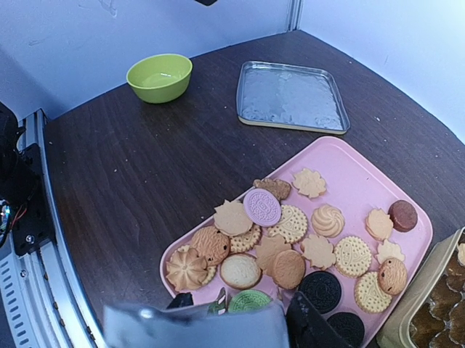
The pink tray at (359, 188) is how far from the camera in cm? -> 30.6
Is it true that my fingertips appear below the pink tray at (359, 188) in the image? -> yes
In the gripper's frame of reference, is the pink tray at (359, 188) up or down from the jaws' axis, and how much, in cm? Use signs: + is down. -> 5.6
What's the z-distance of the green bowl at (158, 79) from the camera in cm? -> 41.5
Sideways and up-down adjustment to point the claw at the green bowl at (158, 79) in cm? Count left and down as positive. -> 14.4, -7.7
